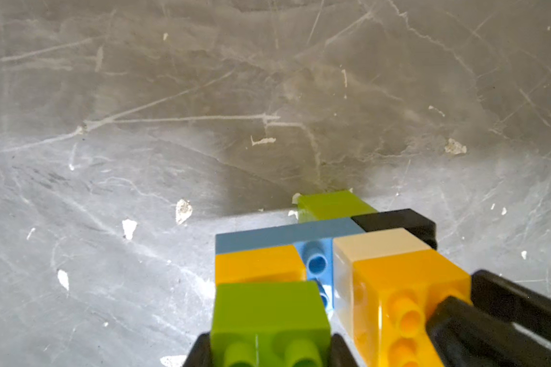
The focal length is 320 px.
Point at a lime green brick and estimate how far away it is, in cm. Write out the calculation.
Location: (272, 336)
Edges: (213, 361), (327, 357)
Apparent size = √((327 - 213)² + (361 - 357)²) = 114 px
Real size ≈ 2.9 cm
Distance = focal length × real size / apparent size = 320 × 2.9 / 114 = 8.1 cm
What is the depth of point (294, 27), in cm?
17.0
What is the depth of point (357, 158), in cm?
19.0
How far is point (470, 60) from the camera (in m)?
0.19
